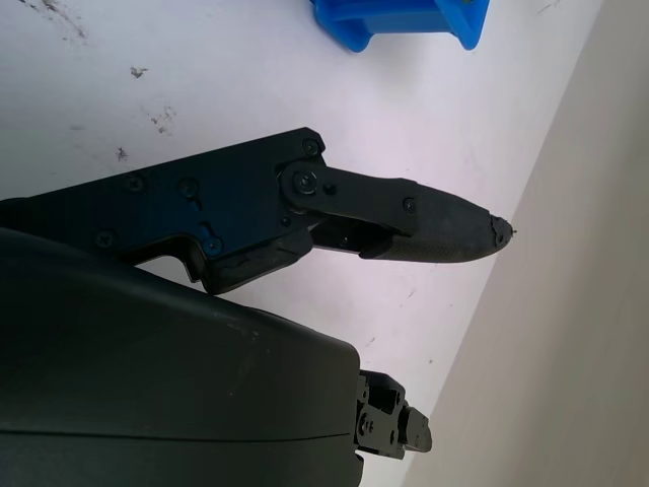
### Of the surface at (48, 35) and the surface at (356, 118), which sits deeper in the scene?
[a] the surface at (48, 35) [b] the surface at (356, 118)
b

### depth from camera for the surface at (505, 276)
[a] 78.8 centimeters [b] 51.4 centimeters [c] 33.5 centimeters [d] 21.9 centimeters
b

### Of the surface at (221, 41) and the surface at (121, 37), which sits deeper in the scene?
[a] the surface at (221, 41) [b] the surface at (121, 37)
a

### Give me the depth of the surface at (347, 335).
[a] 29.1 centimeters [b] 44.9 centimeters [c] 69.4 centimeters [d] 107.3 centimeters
a

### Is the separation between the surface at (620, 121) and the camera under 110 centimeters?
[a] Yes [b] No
a

